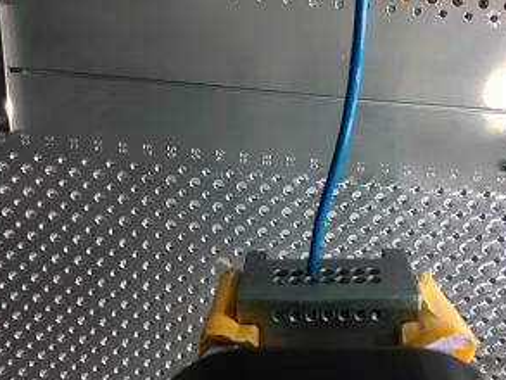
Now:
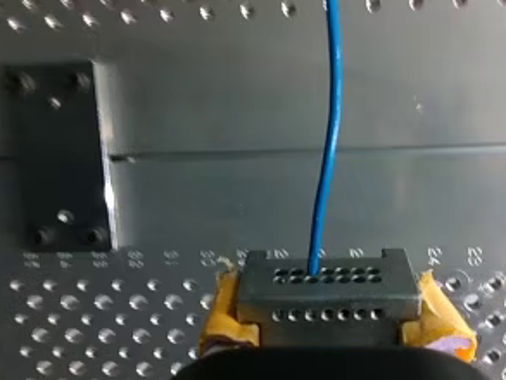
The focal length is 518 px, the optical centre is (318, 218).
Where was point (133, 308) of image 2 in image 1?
[24, 172]
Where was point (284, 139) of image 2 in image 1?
[127, 68]
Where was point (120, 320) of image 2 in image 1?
[14, 179]
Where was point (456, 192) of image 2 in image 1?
[236, 114]
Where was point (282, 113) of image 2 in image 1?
[126, 50]
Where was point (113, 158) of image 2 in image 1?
[11, 69]
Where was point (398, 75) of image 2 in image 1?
[200, 35]
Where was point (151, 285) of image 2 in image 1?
[36, 157]
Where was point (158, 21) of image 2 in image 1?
out of view
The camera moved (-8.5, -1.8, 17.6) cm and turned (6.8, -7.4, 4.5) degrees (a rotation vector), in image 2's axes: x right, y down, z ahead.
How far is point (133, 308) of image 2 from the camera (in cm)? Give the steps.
In image 1: (24, 172)
Lens distortion: small
With the camera's turn undone = (24, 172) rotated by (-6.8, 7.4, -4.5) degrees = (107, 254)
Shift in y = 254 - 308 = -54 px
Pixels from centre = 254 - 218 = 36 px
Depth = (focal length * move down - pixels from centre * move ahead) / shift = (518 * (-1.8) - 36 * 17.6) / (-54) = (-932.4 - 633.6) / (-54) = -1566 / (-54) = 29.0 cm
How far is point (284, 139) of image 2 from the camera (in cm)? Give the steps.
In image 1: (127, 68)
Lens distortion: small
With the camera's turn undone = (127, 68) rotated by (-6.8, 7.4, -4.5) degrees = (196, 149)
Shift in x = 196 - 284 = -88 px
Pixels from centre = 196 - 318 = -122 px
Depth = (focal length * move right - pixels from centre * move ahead) / shift = (518 * (-8.5) - (-122) * 17.6) / (-88) = (-4403 - (-2147.2)) / (-88) = -2255.8 / (-88) = 25.6 cm
